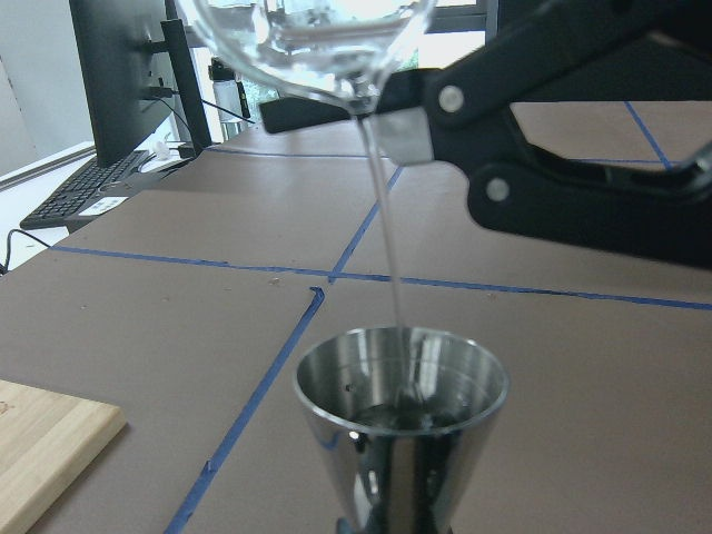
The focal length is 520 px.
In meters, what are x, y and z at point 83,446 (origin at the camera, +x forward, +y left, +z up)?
(0.356, 0.188, -0.122)

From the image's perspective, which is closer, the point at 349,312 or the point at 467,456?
the point at 467,456

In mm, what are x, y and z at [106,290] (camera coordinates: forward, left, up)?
(573, 277, -23)

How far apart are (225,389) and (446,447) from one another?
28.2 centimetres

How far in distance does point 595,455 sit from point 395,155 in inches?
11.96

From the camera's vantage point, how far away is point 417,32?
3.79 inches

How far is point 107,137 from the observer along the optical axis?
0.837 m

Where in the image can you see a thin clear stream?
[385, 221]

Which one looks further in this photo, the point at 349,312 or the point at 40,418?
the point at 349,312

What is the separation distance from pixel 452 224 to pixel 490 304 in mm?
181

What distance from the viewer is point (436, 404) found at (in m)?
0.212

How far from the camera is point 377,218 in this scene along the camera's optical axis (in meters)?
0.685

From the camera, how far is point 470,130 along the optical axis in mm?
111

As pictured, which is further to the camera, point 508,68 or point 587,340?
point 587,340

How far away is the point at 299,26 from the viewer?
9.7 centimetres

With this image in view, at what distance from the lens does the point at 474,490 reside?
0.323 m

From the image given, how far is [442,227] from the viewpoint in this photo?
0.648m

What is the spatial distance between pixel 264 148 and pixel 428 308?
63.2cm
